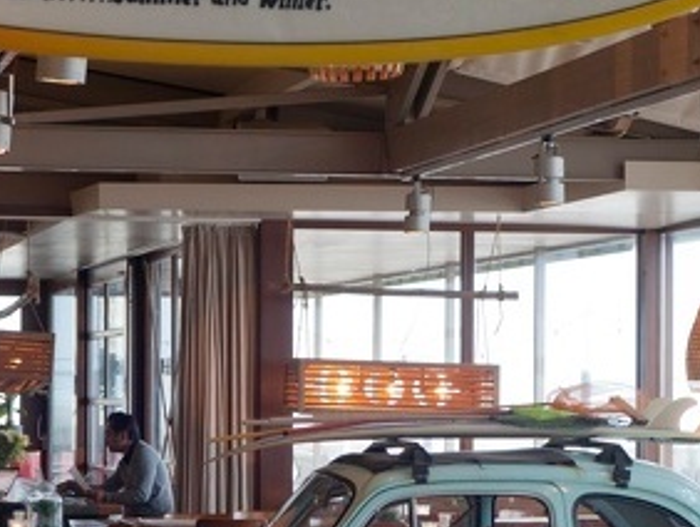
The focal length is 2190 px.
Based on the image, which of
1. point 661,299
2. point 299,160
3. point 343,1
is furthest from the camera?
point 661,299

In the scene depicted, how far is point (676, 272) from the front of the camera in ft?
51.8

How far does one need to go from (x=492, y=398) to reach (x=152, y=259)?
4.92m

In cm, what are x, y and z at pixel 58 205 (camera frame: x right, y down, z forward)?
(-215, -43, 1612)

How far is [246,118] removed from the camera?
590 inches

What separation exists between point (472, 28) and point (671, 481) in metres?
4.80

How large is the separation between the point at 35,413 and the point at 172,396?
740 centimetres

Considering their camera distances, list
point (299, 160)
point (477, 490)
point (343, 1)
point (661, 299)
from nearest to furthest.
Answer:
point (343, 1), point (477, 490), point (299, 160), point (661, 299)

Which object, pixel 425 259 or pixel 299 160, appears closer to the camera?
pixel 299 160

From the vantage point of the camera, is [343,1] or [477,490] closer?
[343,1]

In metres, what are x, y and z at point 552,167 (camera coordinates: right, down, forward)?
(0.95, -0.45, 10.43)

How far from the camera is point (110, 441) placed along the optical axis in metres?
14.9

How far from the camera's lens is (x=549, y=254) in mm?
16695

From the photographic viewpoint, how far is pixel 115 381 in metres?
21.5

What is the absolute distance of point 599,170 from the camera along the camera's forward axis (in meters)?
13.2

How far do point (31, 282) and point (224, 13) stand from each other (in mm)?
19271

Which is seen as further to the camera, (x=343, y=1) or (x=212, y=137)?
(x=212, y=137)

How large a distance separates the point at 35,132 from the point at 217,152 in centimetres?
106

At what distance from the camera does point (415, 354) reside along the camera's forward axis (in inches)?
648

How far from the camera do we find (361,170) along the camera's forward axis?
12.6m

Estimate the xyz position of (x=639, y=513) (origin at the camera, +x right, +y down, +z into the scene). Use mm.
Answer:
(1064, 919, 8095)

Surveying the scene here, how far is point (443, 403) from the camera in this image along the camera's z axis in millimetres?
14610

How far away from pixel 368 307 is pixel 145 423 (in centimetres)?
338
